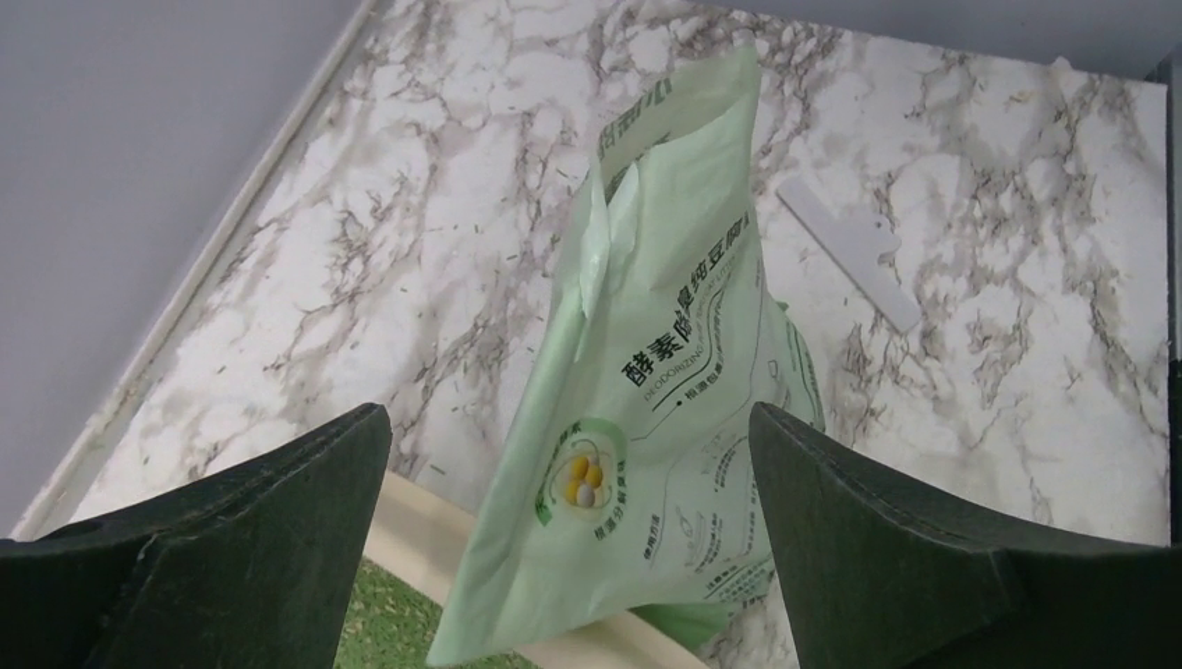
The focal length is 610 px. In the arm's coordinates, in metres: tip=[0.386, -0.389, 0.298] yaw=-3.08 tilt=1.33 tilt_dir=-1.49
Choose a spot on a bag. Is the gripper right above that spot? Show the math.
Bag: pixel (622, 528)
Where the gripper would land: (597, 496)
Error right in the picture ≈ 0.008 m
Error up in the picture ≈ -0.012 m
Picture right, in the arm's axes = (cos(yaw), sin(yaw)) = (cos(-3.08), sin(-3.08)) = (-0.998, -0.062)
Picture up, in the arm's axes = (-sin(yaw), cos(yaw)) = (0.062, -0.998)
Move = error right × picture right + error up × picture up = 0.008 × (-0.998, -0.062) + (-0.012) × (0.062, -0.998) = (-0.009, 0.011) m
Target = tip + move = (0.386, -0.389) + (-0.009, 0.011) = (0.377, -0.378) m
Distance to move = √((-0.009)² + 0.011²) = 0.014 m
Lined up (within 0.02 m)? 0.014 < 0.02, so yes
